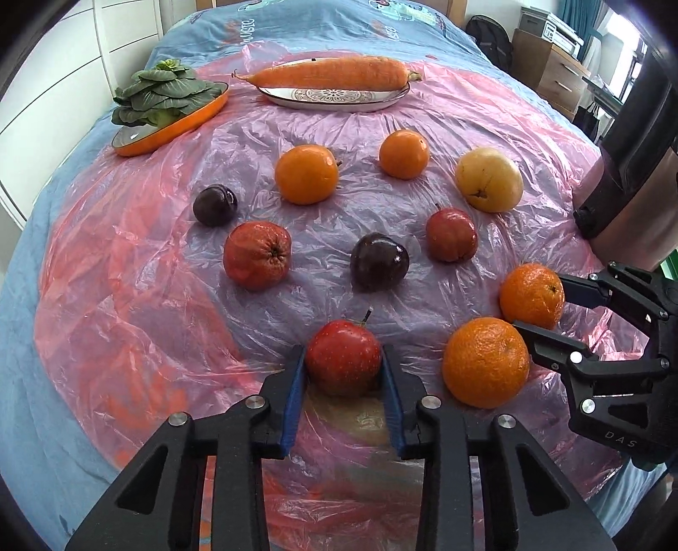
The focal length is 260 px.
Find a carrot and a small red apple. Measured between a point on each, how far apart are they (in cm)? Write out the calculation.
Carrot: at (328, 73), depth ~ 22.0 cm
Small red apple: at (342, 357), depth ~ 9.9 cm
Offset in the image plane ~ 26.5 cm
Depth offset = 22.0 - 9.9 = 12.1 cm
Straight-line distance = sqrt(offset in the image plane**2 + depth offset**2) = sqrt(26.5**2 + 12.1**2) = 29.1 cm
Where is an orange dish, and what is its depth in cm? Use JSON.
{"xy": [140, 141], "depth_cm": 18.4}
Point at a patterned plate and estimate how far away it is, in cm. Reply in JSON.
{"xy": [334, 96], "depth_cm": 23.8}
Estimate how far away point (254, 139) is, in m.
0.185
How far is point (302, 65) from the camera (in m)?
0.212
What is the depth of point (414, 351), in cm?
12.0
